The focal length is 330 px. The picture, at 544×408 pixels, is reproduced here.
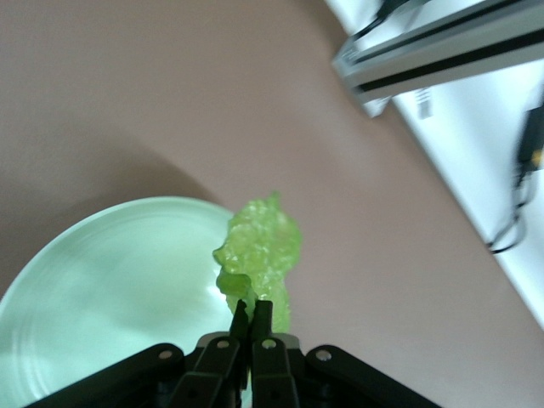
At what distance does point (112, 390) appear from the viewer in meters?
0.093

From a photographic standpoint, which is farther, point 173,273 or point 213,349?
point 173,273

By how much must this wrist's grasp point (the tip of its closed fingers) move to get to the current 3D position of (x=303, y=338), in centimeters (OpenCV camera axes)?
(3.9, 7.0, 16.8)

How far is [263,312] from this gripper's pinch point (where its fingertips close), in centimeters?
2.4

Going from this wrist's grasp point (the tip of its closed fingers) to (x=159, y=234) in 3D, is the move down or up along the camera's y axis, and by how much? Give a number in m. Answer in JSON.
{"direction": "up", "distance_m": 0.044}

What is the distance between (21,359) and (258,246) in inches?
6.52

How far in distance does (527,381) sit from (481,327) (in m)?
0.256

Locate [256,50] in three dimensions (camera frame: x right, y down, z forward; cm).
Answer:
(-1.6, -13.5, 28.2)

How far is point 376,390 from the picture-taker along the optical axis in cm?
9.3

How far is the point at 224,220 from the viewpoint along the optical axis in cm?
24.8

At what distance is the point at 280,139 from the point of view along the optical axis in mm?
301

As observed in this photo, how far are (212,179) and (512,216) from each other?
19.26 inches

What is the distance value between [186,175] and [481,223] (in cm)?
43.9

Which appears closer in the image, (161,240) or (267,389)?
(267,389)

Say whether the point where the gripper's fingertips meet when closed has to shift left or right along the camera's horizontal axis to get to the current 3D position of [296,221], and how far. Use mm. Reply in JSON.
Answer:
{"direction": "right", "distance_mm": 31}

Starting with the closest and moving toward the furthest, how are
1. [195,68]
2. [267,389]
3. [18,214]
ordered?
[267,389]
[18,214]
[195,68]

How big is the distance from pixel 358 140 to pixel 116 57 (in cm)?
24.0

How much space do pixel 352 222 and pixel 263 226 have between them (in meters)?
0.217

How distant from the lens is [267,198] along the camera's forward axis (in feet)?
0.975

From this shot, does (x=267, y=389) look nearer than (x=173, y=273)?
Yes

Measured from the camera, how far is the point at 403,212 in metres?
0.406

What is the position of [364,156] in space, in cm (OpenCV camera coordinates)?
(9.8, -5.6, 36.2)

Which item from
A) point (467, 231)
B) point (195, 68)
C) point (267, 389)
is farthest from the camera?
point (467, 231)

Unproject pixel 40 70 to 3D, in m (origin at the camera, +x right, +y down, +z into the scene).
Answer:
(-0.145, -0.084, 0.202)

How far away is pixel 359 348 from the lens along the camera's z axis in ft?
1.246

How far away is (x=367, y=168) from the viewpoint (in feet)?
1.202

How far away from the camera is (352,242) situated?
0.361m
